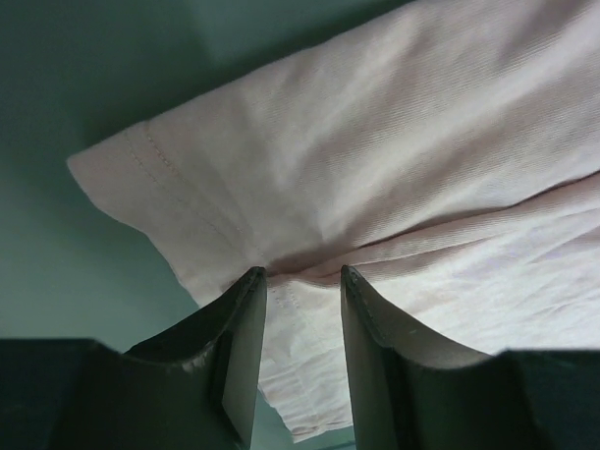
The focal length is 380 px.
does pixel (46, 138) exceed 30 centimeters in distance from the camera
no
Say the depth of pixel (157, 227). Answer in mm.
about 129 millimeters
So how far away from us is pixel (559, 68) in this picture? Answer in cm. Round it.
about 11 centimeters
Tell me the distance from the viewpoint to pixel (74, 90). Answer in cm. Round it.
about 11 centimeters
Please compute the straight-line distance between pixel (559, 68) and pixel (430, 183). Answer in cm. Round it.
about 5 centimeters
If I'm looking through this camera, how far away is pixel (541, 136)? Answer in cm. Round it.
about 12 centimeters
